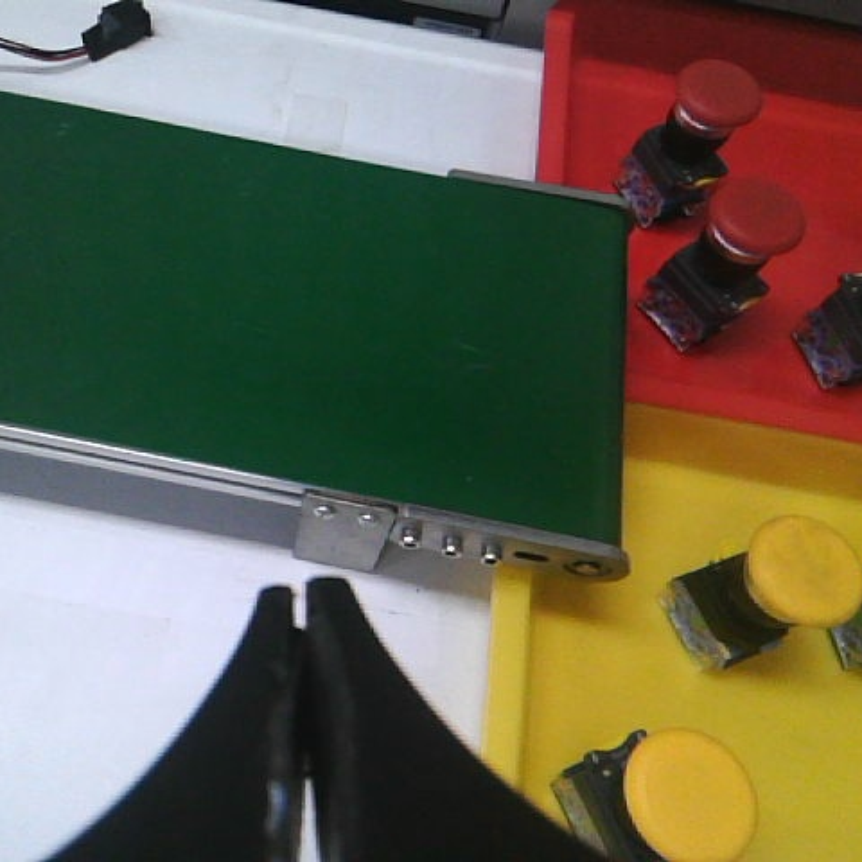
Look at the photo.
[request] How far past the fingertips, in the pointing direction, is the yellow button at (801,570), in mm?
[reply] 153 mm
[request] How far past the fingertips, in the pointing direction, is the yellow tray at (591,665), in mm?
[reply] 189 mm
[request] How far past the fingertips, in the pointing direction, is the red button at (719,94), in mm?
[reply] 311 mm
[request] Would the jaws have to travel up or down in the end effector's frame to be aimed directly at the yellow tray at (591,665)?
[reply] down
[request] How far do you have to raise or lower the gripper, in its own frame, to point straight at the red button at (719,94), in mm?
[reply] up: 65 mm
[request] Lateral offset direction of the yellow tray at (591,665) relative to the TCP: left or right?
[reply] right
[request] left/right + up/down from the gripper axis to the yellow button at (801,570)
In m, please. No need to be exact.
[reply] right: 0.16 m, down: 0.08 m
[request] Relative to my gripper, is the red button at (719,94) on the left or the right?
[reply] right
